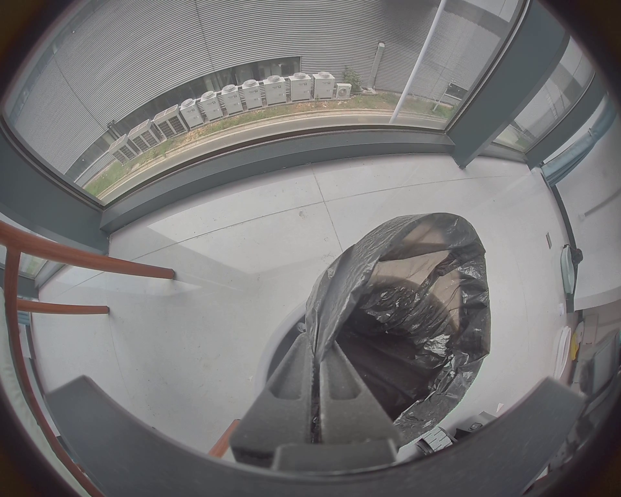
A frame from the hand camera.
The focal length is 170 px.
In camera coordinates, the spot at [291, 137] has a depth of 17 in.
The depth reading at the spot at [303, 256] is 16 in.
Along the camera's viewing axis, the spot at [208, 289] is 15 in out.
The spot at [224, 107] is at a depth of 12 in.
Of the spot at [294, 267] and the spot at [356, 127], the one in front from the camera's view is the spot at [294, 267].
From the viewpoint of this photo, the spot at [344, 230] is 17 in away.
